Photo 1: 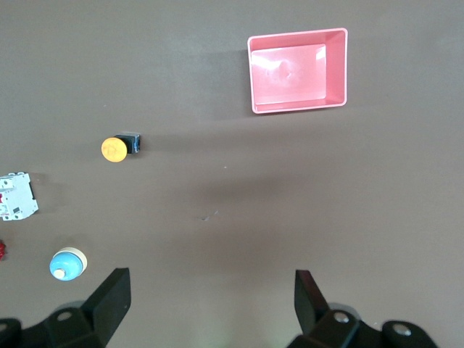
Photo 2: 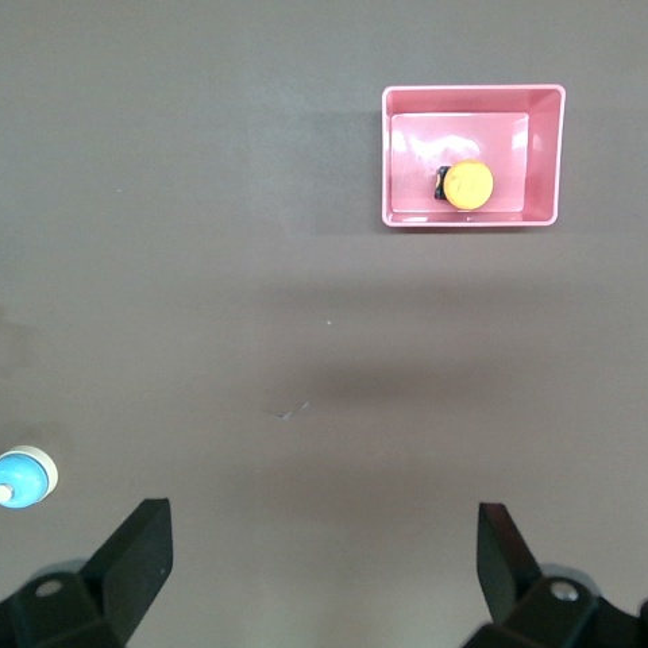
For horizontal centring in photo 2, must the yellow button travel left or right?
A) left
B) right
A) left
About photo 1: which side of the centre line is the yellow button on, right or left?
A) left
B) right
A) left
